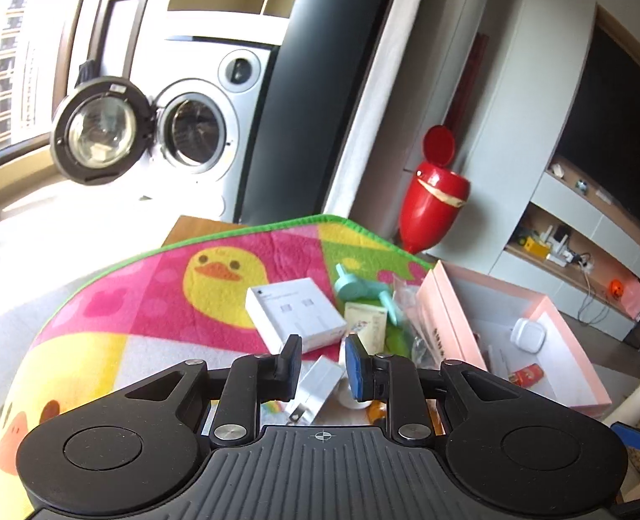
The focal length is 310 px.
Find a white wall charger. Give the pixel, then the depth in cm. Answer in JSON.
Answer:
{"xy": [317, 385], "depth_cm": 19.5}

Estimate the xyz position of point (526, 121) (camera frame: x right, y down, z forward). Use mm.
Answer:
(1060, -721, 1233)

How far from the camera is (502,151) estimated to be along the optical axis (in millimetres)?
1354

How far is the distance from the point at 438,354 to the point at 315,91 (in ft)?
3.475

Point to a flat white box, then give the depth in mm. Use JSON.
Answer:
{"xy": [296, 314], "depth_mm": 261}

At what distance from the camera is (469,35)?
1007mm

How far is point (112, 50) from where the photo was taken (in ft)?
3.567

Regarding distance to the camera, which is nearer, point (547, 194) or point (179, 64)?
point (179, 64)

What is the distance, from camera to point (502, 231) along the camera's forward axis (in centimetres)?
155.3

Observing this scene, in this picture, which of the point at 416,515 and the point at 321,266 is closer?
the point at 416,515

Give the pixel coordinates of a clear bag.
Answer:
(409, 320)

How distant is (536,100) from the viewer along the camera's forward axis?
116.1 centimetres

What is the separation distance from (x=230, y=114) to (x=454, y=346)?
1187mm

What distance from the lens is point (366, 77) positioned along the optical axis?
99.1cm

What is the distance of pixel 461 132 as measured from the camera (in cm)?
150.4

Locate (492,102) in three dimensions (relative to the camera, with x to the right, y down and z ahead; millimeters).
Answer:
(864, -801, 1253)

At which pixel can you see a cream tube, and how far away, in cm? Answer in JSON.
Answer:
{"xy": [367, 326], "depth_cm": 28.2}

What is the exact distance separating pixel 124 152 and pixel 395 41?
1.202m

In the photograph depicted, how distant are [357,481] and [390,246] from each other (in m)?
0.424

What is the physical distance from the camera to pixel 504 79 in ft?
3.849

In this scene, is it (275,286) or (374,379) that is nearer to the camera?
(374,379)
